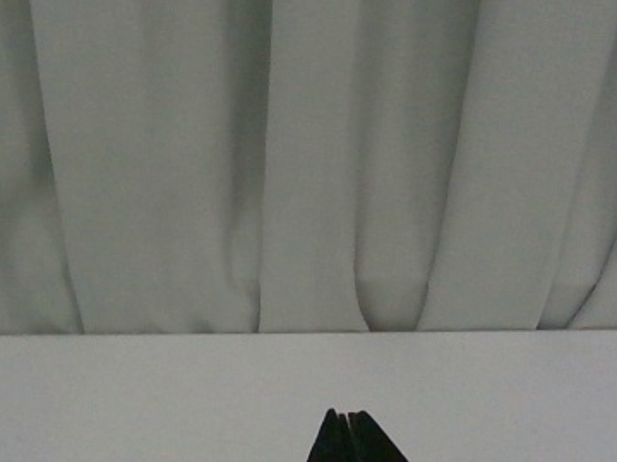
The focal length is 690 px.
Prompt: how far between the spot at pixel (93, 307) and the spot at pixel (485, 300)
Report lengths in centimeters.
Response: 31.4 cm.

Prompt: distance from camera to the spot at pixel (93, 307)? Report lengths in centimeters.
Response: 53.7 cm.

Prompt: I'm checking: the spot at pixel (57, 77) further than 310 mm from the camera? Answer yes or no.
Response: Yes.

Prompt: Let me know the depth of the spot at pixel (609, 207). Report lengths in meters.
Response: 0.521 m.

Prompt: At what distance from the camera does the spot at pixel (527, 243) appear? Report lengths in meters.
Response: 0.512 m.

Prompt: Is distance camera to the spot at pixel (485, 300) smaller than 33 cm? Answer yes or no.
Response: No.

